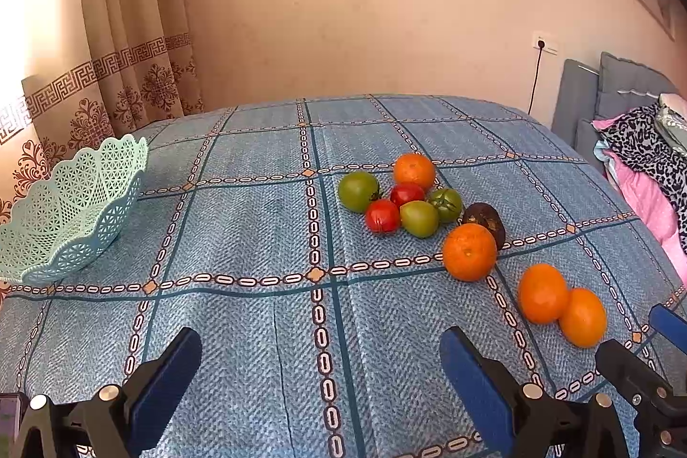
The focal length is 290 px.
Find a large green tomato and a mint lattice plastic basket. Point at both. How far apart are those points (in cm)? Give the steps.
Large green tomato: pixel (357, 190), depth ≈ 22.7 cm
Mint lattice plastic basket: pixel (68, 218), depth ≈ 25.7 cm
Offset across the image ≈ 33.2 cm
Depth offset = 25.7 − 22.7 = 3.0 cm
Straight-line distance = √(offset across the image² + depth offset²) = √(33.2² + 3.0²) = 33.3 cm
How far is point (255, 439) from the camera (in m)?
0.13
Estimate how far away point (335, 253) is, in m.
0.21
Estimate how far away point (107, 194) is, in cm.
27.7
